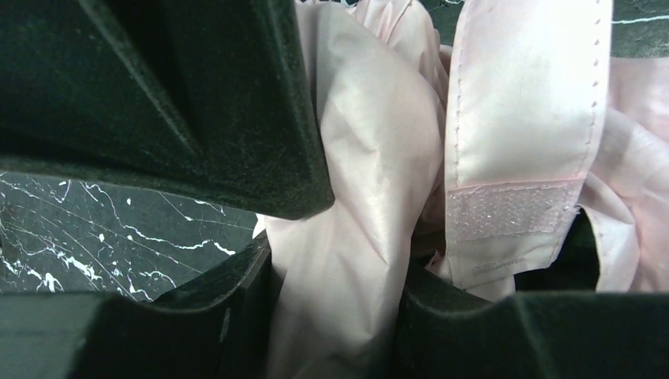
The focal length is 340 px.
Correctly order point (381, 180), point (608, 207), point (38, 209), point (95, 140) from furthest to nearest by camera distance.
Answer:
point (38, 209) > point (608, 207) > point (381, 180) > point (95, 140)

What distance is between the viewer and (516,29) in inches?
2.91

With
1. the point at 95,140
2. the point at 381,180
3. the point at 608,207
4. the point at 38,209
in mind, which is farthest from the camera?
the point at 38,209

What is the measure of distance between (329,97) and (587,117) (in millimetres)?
57

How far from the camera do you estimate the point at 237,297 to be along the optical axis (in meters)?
0.082

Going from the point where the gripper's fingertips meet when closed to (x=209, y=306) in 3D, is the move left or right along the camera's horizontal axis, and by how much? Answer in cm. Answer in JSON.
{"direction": "left", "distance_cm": 2.1}

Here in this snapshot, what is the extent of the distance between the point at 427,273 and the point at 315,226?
0.111 ft

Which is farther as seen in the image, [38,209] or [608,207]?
[38,209]

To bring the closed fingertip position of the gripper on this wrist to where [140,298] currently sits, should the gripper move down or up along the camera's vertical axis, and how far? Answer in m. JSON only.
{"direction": "down", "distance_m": 0.060}

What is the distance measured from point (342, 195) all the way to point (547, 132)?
0.048m

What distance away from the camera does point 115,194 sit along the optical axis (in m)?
0.251

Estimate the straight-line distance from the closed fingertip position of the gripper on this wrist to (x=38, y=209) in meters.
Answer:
0.306

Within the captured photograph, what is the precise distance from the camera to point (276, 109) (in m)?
0.067

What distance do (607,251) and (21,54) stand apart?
146 millimetres

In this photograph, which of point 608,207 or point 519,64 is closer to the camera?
point 519,64

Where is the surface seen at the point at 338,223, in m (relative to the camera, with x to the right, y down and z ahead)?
(0.002, 0.007, 0.083)

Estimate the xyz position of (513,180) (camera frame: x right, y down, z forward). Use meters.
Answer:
(0.045, -0.003, 0.083)

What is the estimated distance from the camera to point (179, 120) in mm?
61

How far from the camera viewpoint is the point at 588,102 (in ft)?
0.238

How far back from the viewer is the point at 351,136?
78mm

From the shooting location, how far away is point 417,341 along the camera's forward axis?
2.87 inches

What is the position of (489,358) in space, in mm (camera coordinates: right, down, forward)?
(23, 23, 47)

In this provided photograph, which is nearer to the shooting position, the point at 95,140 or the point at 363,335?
the point at 95,140

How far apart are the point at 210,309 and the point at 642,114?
0.439 feet

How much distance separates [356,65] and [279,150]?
27 millimetres

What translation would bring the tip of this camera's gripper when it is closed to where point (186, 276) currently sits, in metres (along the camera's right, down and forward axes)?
(-0.091, 0.037, 0.074)

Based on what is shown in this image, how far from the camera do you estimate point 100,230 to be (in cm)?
26.4
